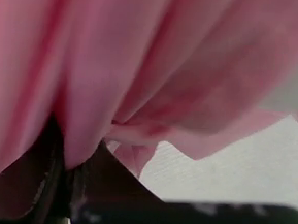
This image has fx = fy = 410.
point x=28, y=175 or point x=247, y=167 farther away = point x=247, y=167
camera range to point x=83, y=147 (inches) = 4.2
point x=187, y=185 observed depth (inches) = 11.7
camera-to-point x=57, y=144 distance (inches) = 4.3
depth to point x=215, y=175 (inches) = 11.7
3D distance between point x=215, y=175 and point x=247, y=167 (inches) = 0.9
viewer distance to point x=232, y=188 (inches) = 11.9
